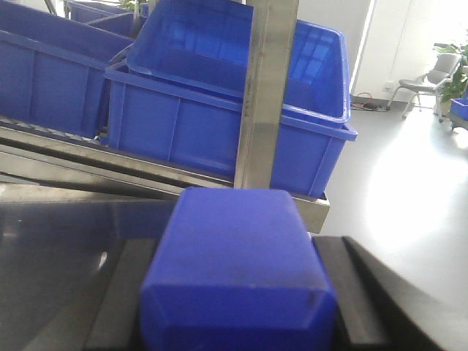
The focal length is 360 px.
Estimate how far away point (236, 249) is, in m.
0.086
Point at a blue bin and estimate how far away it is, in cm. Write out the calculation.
Position in the image: (236, 281)
Opposite edges: (149, 269), (323, 269)
Apparent span = 323 - 149 = 174 px
Physical span ~ 3.8 cm
Distance = focal length * physical span / apparent span = 360 * 3.8 / 174 = 7.9 cm
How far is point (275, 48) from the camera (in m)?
0.525
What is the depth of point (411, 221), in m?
2.170
